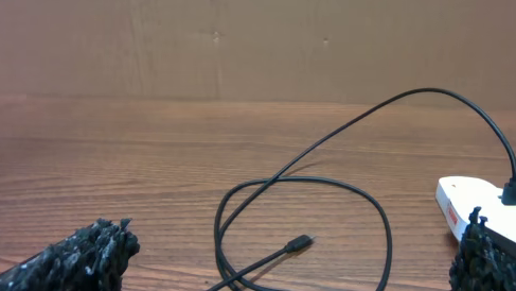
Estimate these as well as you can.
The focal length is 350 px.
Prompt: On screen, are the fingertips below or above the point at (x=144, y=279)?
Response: In the shot, the fingertips are above the point at (x=144, y=279).

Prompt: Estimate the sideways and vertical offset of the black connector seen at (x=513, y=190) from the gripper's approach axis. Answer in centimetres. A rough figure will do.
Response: It's 18cm right and 11cm down in the gripper's frame.

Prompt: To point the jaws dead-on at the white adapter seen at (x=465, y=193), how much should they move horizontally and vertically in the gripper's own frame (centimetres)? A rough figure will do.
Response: The in-plane displacement from the gripper axis to the white adapter seen at (x=465, y=193) amounts to 17cm right and 14cm down.

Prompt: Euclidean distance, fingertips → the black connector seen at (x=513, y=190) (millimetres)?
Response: About 269mm.

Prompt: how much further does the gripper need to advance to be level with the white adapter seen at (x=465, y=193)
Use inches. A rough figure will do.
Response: 8in or so.

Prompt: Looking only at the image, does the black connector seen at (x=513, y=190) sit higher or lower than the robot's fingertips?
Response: In the image, the black connector seen at (x=513, y=190) appears higher than the robot's fingertips.

